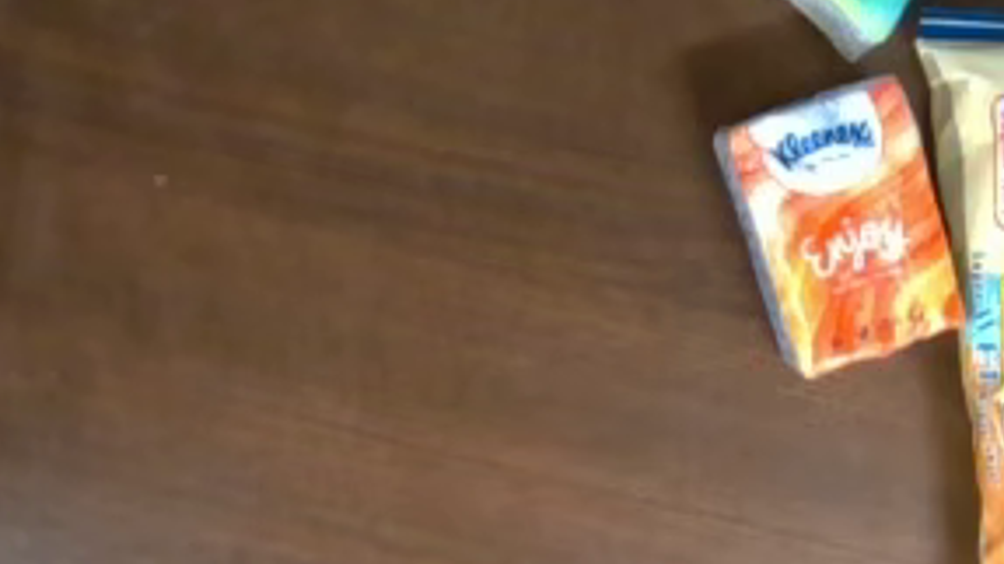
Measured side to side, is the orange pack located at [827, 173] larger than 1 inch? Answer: yes
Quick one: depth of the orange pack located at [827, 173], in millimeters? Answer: roughly 311 millimeters
